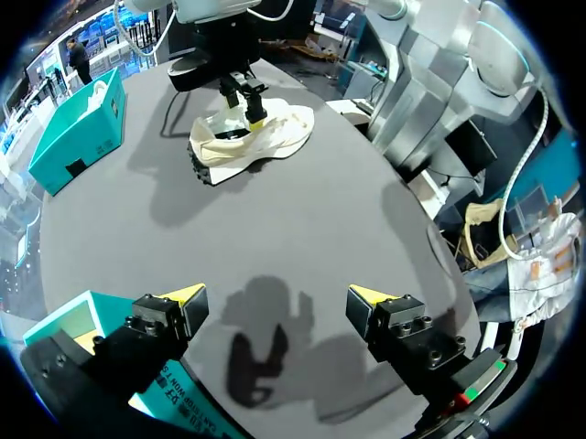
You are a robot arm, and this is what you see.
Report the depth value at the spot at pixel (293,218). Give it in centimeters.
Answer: 34
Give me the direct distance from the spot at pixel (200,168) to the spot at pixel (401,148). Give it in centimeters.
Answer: 77
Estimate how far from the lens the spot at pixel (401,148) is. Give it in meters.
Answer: 0.68
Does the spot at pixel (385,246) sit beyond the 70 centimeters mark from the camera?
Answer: no
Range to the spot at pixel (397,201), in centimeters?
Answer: 40
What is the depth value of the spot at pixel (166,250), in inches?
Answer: 11
